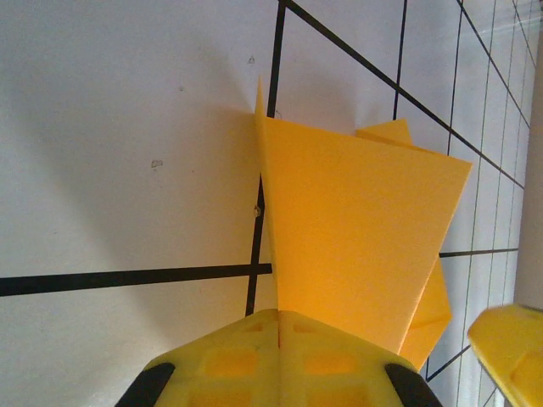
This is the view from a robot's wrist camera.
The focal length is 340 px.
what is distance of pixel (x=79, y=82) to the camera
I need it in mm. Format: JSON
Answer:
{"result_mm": 77}
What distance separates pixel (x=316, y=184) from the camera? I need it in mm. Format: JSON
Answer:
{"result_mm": 115}
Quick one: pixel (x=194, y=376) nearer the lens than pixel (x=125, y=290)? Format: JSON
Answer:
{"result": true}
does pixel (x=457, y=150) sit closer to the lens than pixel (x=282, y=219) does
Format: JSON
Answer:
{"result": false}
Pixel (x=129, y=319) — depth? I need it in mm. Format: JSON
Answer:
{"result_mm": 90}
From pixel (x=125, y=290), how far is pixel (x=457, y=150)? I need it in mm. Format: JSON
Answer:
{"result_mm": 285}
